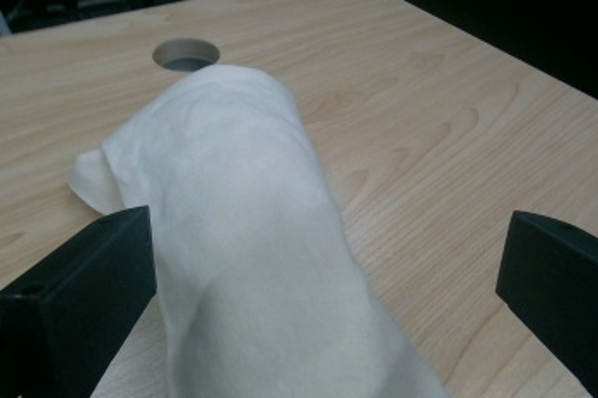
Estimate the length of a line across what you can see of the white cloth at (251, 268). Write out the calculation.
Real size ≈ 6.4 cm
Opposite edges: (162, 314), (340, 223)
Apparent size = √((340 - 162)² + (314 - 223)²) = 200 px
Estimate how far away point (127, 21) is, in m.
0.306
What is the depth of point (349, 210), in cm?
19.6
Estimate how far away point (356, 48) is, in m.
0.311
